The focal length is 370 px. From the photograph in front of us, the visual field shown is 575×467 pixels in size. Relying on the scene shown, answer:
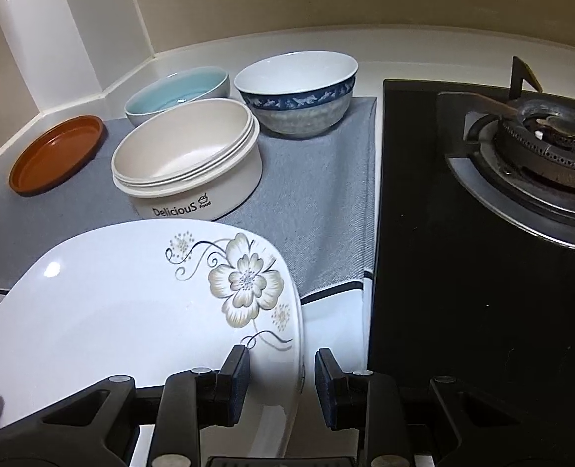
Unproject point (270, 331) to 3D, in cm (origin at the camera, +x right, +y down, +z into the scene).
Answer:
(-0.7, 3.9, 14.3)

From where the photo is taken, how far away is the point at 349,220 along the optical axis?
0.226 m

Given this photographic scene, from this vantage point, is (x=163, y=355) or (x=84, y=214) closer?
(x=163, y=355)

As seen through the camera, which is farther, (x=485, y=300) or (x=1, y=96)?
(x=1, y=96)

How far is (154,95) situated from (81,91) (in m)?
0.150

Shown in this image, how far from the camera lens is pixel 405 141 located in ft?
1.036

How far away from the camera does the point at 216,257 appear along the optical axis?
17.4cm

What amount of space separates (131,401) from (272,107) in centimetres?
27.6

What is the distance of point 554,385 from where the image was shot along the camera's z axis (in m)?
0.144

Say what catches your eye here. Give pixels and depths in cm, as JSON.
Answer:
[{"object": "black gas stove", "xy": [549, 149], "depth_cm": 22.1}, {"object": "large white plate", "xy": [127, 314], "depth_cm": 17.9}]

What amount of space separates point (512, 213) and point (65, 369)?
0.993 feet

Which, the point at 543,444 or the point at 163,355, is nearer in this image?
the point at 543,444

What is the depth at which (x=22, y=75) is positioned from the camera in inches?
17.21

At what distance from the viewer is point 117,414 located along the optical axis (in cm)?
6.6

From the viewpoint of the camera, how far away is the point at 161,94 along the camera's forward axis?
16.31 inches

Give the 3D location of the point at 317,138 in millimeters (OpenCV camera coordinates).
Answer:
(28, -88, 337)

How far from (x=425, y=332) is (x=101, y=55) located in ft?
1.706

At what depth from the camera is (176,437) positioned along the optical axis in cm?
6.1
